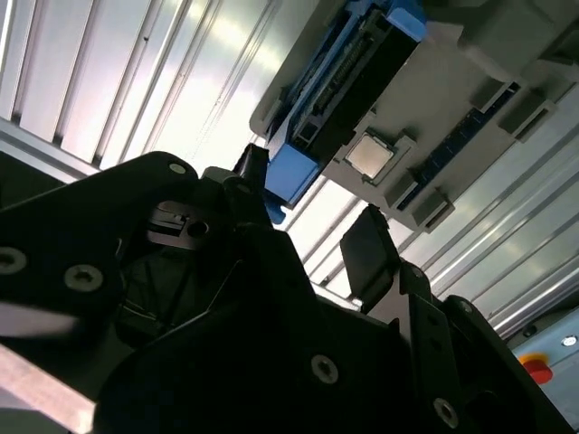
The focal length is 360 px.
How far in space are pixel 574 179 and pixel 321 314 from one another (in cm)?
38.5

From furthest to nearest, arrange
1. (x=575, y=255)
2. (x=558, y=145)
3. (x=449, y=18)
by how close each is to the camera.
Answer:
(x=575, y=255), (x=558, y=145), (x=449, y=18)

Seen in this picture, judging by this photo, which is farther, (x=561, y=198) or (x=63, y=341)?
(x=561, y=198)

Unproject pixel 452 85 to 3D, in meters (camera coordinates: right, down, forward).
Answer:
(0.137, -0.108, 0.297)

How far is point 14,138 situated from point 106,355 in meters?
0.388

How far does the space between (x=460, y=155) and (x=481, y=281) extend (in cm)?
17.2

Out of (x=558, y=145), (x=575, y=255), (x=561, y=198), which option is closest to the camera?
(x=558, y=145)

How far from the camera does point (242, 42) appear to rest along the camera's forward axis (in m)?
0.296

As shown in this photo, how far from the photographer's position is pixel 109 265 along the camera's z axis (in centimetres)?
6.7

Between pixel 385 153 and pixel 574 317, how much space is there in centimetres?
29.1

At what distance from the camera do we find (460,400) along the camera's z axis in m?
0.073

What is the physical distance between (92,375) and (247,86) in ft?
0.957

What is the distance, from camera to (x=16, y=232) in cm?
6.4

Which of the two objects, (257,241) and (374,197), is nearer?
(257,241)

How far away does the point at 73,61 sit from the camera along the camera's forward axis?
1.021 feet

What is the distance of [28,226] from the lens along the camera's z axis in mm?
66

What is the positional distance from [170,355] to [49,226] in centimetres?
3.4

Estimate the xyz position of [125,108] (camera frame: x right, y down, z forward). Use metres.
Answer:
(-0.151, -0.099, 0.331)

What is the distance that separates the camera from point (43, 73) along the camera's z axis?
31.7cm

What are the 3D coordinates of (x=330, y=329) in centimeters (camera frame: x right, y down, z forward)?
(0.9, 2.3, 7.3)

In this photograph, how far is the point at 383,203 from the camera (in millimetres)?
359

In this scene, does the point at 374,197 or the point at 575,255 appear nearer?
the point at 374,197

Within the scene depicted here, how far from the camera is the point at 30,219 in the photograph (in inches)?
2.66
